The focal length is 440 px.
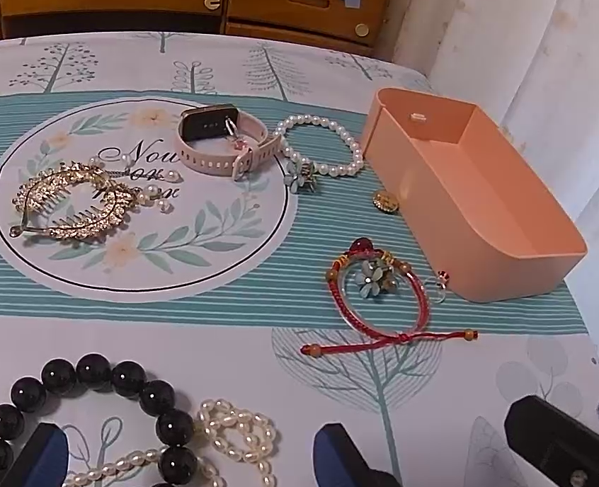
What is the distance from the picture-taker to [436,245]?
0.899 ft

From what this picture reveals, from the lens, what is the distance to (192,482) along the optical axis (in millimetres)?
152

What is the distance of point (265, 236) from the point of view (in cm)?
25.6

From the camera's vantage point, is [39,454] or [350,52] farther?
[350,52]

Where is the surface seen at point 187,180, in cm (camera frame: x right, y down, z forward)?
(-7.1, -4.2, 27.4)

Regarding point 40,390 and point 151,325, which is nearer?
point 40,390

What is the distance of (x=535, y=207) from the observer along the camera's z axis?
32.8 centimetres

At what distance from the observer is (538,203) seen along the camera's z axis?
12.80 inches

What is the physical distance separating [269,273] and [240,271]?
1.6 cm

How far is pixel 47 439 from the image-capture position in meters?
0.09

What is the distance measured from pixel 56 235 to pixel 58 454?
0.16 meters

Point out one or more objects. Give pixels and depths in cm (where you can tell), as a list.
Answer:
- gold hair comb (76, 204): 23.8 cm
- black bead bracelet (90, 459)

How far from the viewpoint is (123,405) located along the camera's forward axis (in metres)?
0.17

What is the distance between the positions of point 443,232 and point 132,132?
226mm

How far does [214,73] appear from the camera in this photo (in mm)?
393

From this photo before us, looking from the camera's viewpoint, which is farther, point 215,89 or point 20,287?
point 215,89

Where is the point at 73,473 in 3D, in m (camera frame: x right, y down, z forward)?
(-0.087, 0.092, 0.139)

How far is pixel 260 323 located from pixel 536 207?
26.0cm
